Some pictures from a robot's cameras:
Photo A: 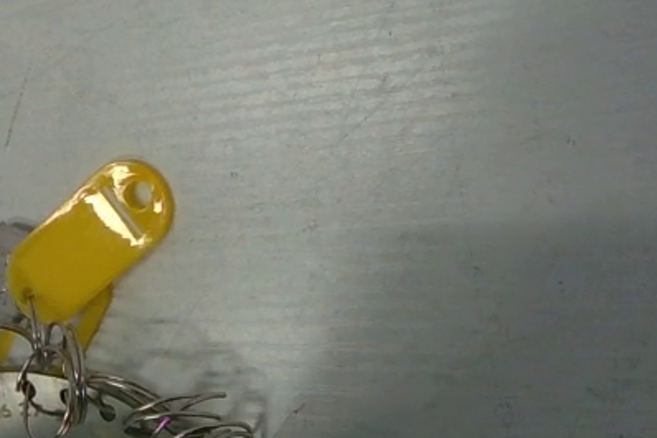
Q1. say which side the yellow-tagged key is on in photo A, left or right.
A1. left

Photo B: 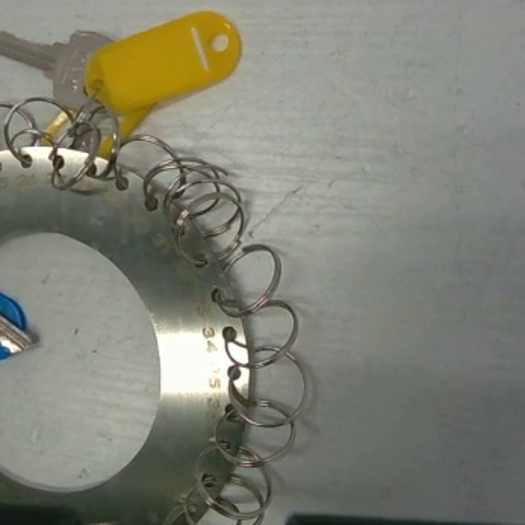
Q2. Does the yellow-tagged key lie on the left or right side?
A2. left

